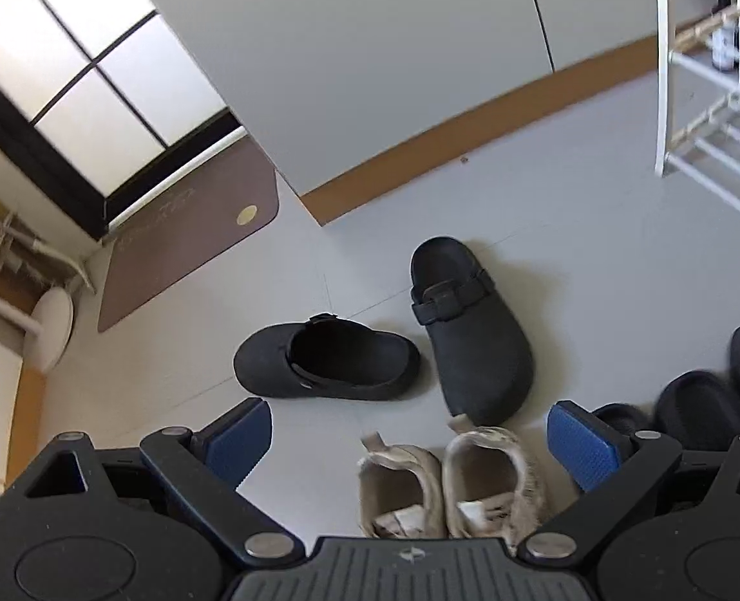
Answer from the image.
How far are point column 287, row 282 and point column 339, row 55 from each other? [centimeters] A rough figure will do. about 40 centimeters
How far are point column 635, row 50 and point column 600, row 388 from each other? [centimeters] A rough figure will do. about 63 centimeters
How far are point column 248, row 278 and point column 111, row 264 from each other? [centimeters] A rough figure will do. about 62 centimeters
